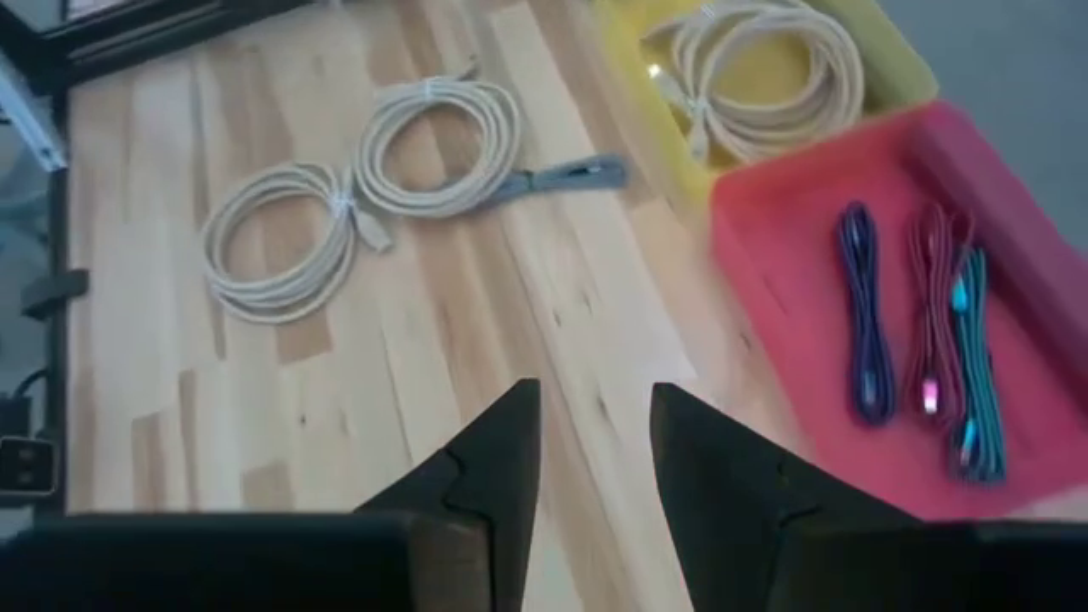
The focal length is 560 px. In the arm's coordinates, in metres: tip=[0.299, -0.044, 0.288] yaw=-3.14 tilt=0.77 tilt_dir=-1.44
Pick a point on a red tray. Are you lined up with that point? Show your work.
Red tray: at (915, 160)
Going straight down, the gripper lands at: (616, 506)
Error right in the image ≈ 0.238 m
Error up in the image ≈ 0.247 m
Image right, in the arm's axes = (cos(yaw), sin(yaw)) = (cos(-3.14), sin(-3.14)) = (-1.000, -0.002)
Image up, in the arm's axes = (-sin(yaw), cos(yaw)) = (0.002, -1.000)
Move = error right × image right + error up × image up = 0.238 × (-1.000, -0.002) + 0.247 × (0.002, -1.000) = (-0.238, -0.247) m
Goal = tip + move = (0.299, -0.044) + (-0.238, -0.247) = (0.061, -0.291) m
Distance to move = √((-0.238)² + (-0.247)²) = 0.343 m
Lined up (within 0.02 m)? 0.343 ≥ 0.02, so no
